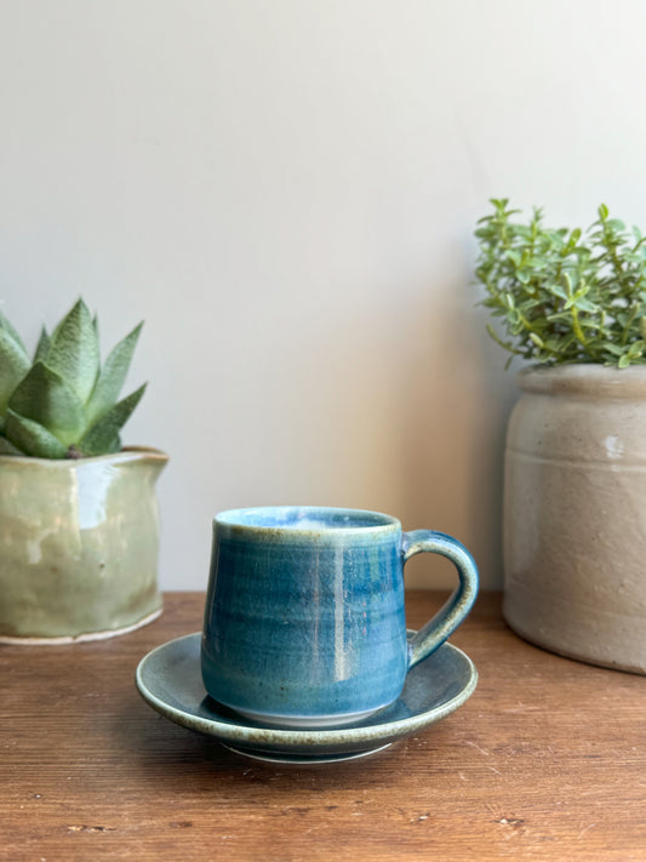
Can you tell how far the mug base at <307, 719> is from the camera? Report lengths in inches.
The camera is 16.6 in from the mug base at <307, 719>.
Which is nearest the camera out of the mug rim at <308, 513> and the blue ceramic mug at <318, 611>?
It's the blue ceramic mug.
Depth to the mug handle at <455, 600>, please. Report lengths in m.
About 0.469 m from the camera.
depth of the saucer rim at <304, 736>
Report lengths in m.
It's about 0.399 m away.
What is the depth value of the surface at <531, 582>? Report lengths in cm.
Close to 59.6 cm.
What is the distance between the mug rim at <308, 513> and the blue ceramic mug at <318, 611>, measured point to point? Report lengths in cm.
Around 8.4 cm, point to point.
